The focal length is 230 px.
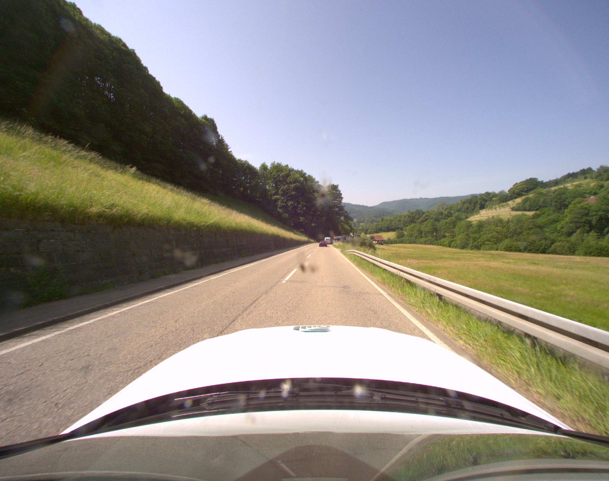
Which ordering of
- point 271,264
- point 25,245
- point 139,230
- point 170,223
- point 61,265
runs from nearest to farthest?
point 25,245
point 61,265
point 139,230
point 170,223
point 271,264

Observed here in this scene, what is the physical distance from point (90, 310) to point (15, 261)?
201 cm

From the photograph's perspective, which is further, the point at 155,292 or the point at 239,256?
the point at 239,256

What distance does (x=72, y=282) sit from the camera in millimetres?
6138

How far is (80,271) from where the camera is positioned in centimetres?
640

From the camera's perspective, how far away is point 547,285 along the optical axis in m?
36.2

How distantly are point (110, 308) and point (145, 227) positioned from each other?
455 cm

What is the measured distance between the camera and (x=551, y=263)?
60.9 m

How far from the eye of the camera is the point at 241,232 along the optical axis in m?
19.3

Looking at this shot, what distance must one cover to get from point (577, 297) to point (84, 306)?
4819 cm

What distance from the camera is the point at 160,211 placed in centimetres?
1049

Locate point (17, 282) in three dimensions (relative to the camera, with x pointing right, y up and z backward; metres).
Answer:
(-6.49, -0.96, -5.09)

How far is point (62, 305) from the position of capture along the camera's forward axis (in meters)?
5.28

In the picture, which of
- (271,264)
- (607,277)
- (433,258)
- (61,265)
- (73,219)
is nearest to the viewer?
(61,265)

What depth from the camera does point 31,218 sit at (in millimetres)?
5501

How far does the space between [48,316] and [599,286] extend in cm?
5786

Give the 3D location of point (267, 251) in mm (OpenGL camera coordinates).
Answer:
(-4827, -1447, -26841)

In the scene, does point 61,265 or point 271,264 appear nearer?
point 61,265

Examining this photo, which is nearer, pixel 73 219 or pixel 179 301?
pixel 179 301

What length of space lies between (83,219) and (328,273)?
8641 millimetres

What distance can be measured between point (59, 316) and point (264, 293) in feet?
14.1

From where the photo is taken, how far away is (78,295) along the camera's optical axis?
244 inches

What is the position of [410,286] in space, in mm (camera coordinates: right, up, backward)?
(2736, -1250, -6112)
